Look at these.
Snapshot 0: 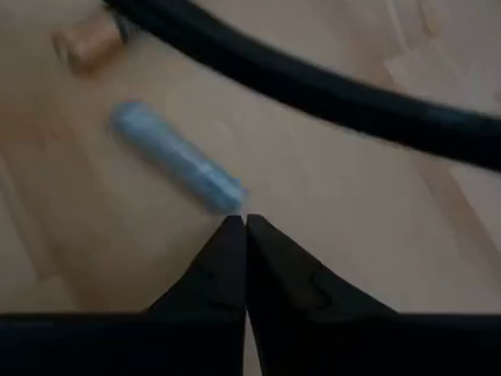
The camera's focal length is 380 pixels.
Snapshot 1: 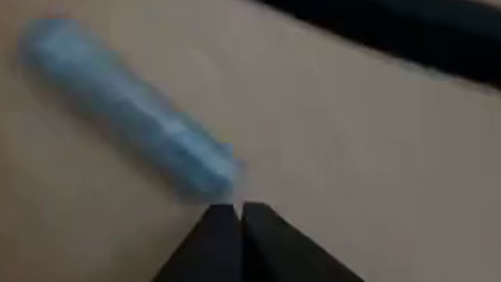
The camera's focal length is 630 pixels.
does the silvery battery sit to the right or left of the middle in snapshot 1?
left

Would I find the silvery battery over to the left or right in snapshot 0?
left

